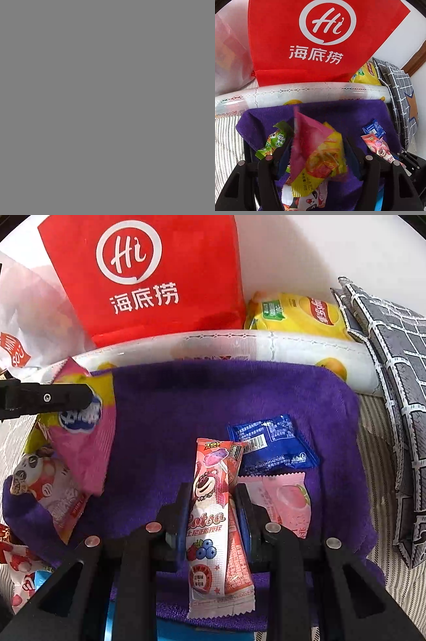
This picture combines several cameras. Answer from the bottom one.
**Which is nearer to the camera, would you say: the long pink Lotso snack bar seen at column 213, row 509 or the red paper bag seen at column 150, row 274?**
The long pink Lotso snack bar is closer to the camera.

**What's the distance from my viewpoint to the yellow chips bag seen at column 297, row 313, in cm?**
The depth is 21.3 cm.

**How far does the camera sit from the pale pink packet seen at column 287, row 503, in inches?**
4.6 in, roughly.

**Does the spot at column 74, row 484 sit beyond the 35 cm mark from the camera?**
Nope.

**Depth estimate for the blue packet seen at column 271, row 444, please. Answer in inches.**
The blue packet seen at column 271, row 444 sits about 5.8 in away.

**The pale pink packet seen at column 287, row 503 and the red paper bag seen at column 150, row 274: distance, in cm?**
Roughly 24.8 cm.

